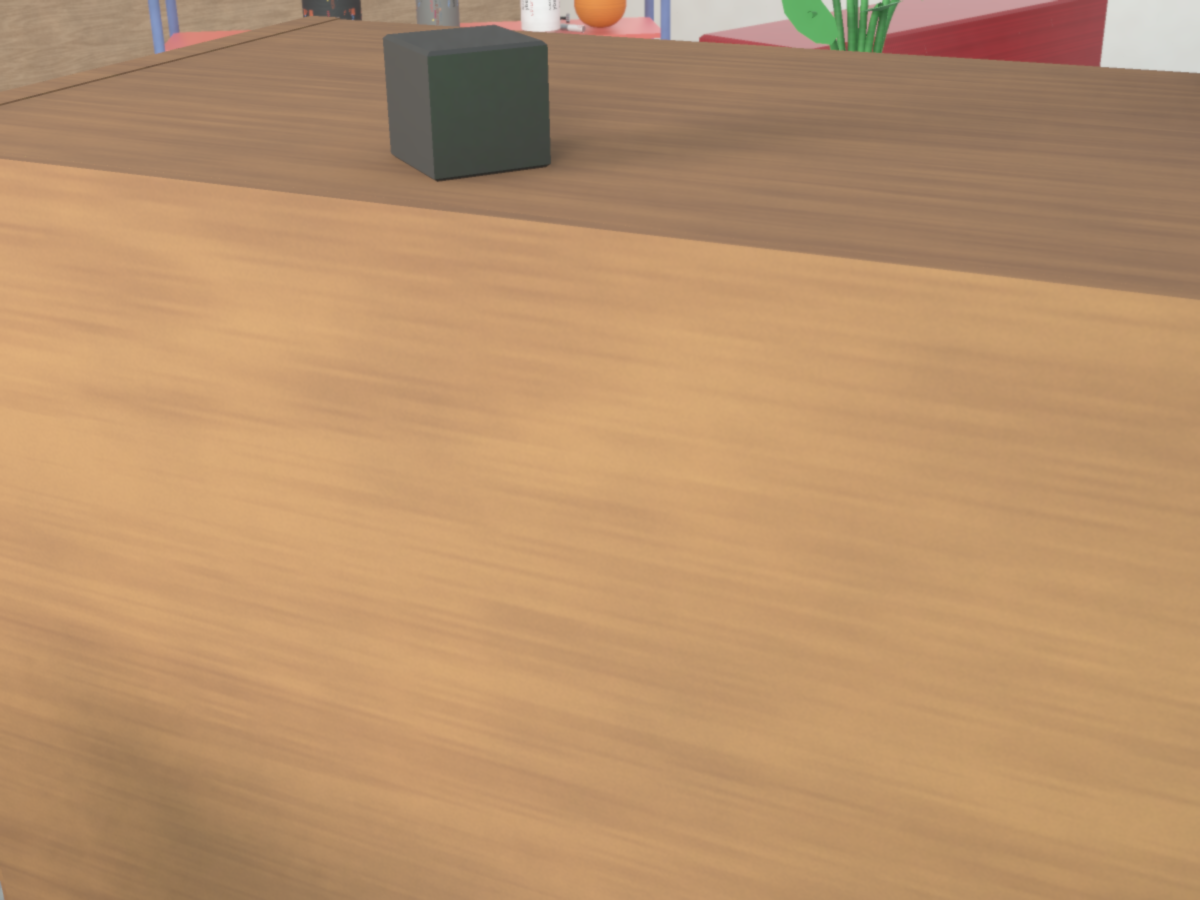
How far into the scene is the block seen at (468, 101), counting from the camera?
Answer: Roughly 31.1 cm
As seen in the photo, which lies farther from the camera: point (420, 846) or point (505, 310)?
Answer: Point (420, 846)
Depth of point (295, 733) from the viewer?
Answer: Roughly 37.1 cm
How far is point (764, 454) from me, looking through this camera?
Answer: Roughly 28.5 cm
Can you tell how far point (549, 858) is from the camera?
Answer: Roughly 35.0 cm
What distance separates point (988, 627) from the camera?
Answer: Roughly 27.9 cm
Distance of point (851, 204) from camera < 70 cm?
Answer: Yep
